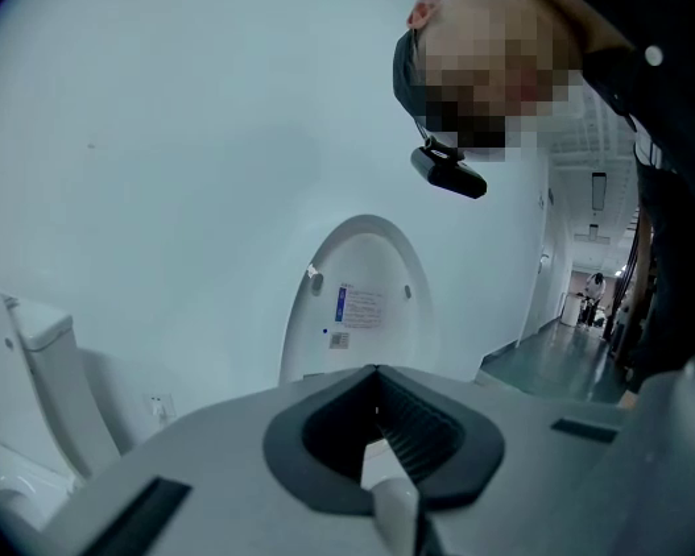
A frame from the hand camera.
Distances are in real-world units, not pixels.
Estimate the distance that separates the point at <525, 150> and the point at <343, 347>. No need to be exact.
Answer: 188 cm
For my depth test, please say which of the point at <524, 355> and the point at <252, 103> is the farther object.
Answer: The point at <524, 355>, by depth.
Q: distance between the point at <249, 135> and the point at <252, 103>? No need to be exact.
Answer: It comes to 8 cm.
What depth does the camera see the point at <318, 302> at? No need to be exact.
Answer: Somewhere near 43 cm.
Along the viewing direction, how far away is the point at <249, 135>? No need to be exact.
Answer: That's 35 cm.
